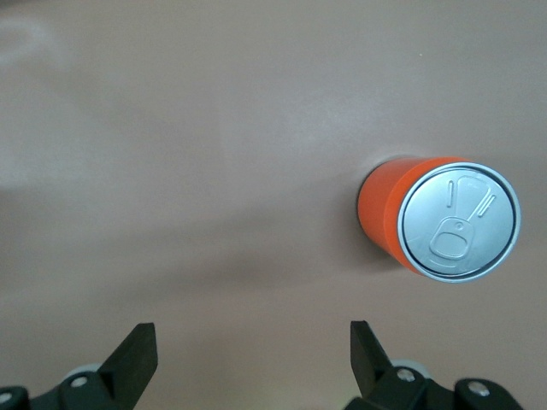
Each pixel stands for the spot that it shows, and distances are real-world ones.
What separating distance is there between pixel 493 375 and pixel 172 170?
78.8cm

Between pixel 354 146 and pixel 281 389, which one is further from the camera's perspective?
pixel 281 389

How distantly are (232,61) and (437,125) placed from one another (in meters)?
0.403

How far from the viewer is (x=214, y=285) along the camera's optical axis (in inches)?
26.79

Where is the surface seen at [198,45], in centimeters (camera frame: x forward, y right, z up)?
(61.2, -14.3, 29.9)

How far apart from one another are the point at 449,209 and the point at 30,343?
2.840 feet

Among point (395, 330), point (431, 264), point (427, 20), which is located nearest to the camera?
point (431, 264)

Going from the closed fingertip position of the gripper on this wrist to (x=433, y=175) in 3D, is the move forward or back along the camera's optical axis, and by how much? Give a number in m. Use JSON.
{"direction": "forward", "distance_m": 0.273}

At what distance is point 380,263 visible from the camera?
66.2cm

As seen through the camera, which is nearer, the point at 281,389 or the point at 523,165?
the point at 523,165

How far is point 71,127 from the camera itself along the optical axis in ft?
2.106

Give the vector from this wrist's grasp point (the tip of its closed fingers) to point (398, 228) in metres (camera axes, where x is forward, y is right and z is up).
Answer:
(0.285, 0.178, 0.030)

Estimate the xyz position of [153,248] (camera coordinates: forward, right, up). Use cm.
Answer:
(67.3, -24.9, -8.7)

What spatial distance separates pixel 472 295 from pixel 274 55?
615 millimetres

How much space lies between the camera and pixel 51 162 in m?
0.654

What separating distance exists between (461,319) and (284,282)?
0.373 metres

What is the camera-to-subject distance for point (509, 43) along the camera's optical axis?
594mm

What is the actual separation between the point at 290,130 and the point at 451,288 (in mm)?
454

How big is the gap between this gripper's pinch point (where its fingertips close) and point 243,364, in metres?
0.611

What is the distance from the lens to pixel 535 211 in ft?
2.086

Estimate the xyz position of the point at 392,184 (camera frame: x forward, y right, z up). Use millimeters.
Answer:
(484, 172, 31)

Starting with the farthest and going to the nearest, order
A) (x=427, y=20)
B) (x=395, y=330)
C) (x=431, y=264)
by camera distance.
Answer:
1. (x=395, y=330)
2. (x=427, y=20)
3. (x=431, y=264)

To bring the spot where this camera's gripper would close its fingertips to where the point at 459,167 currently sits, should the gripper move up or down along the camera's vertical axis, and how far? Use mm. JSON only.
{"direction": "up", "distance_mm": 111}

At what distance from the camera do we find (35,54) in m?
0.623

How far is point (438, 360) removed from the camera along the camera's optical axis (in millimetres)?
688

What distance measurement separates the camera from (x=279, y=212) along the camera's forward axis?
2.143 feet

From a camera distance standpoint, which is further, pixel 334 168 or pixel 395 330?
pixel 395 330
